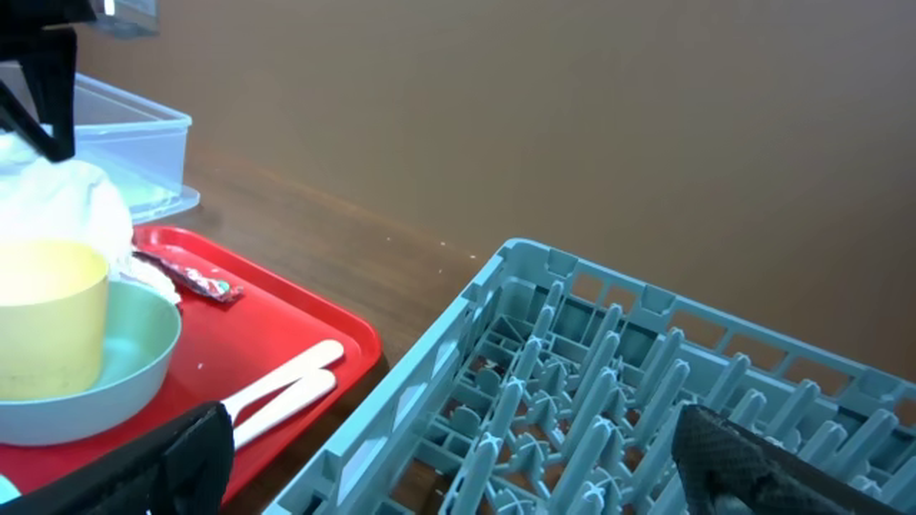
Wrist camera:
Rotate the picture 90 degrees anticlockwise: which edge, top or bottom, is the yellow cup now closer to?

bottom

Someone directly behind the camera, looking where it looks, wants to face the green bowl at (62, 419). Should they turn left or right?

left

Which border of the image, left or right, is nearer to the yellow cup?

left

